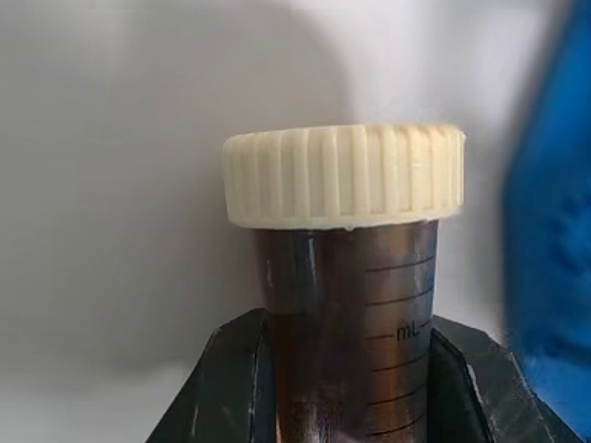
Find the distance between point x=393, y=396 and the camera. Use millimeters. A rough figure will do. Write numbers in words.
eighty-two millimetres
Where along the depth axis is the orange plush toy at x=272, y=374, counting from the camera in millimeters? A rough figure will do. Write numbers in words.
not in the image
Using depth, how far is the dark brown test tube at x=350, y=419 from point x=369, y=359 in millimeters? A rough figure will do. Write numbers in words.
nine millimetres
